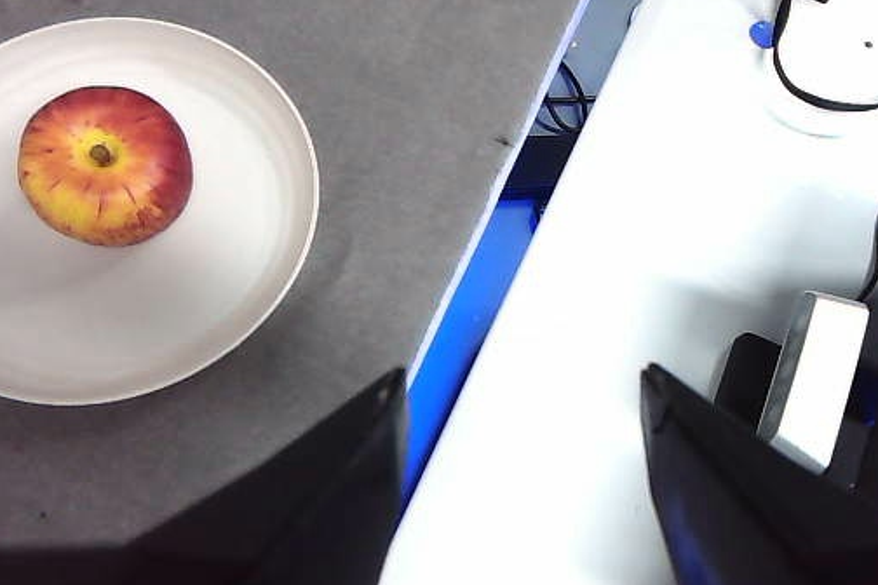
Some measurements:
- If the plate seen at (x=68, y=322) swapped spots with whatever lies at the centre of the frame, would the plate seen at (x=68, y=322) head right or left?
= right
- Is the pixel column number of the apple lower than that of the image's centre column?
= yes
